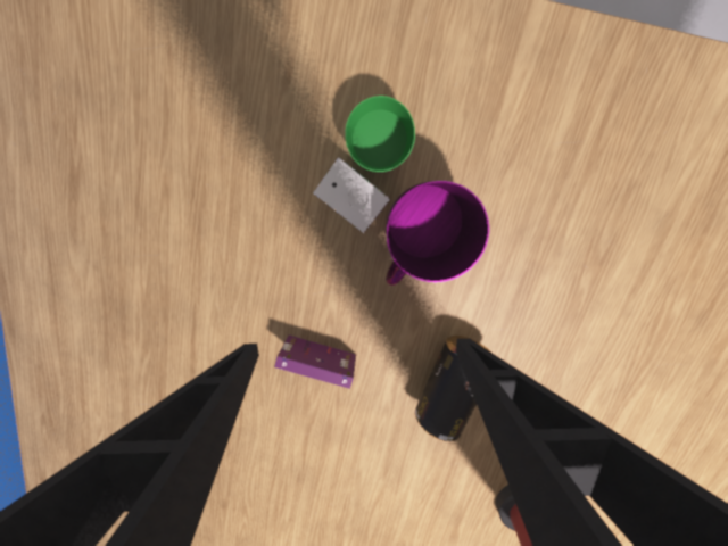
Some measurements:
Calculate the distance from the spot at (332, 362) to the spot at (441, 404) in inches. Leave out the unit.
5.7
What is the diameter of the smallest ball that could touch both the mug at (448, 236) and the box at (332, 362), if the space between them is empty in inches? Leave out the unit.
5.0
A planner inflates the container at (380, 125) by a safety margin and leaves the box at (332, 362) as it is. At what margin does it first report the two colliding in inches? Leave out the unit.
9.4
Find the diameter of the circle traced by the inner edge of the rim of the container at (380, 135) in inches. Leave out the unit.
2.7
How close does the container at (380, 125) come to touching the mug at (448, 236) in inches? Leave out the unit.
1.0
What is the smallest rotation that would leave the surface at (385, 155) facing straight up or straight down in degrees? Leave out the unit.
0
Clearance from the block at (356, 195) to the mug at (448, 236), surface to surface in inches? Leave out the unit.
0.2
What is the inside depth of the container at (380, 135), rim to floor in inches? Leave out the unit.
1.7
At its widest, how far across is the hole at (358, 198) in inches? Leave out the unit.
0.9
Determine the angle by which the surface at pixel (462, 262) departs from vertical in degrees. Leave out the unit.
2
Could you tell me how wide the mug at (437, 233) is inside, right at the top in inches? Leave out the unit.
3.8
